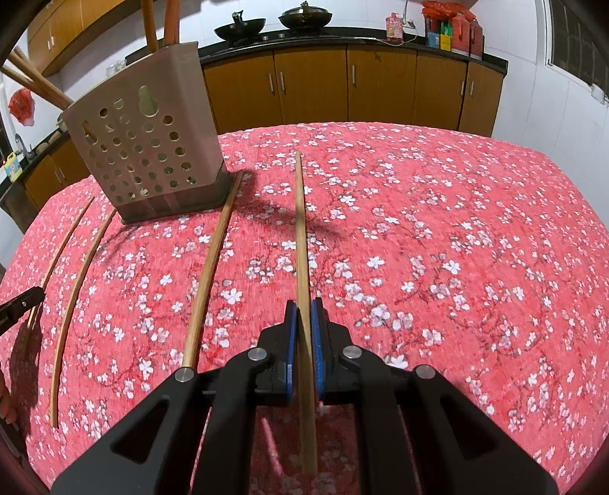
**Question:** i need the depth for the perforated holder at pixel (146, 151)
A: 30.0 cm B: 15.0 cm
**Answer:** B: 15.0 cm

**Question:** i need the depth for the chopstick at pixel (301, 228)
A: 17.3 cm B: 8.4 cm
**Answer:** A: 17.3 cm

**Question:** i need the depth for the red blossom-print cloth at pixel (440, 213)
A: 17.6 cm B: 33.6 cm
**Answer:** A: 17.6 cm

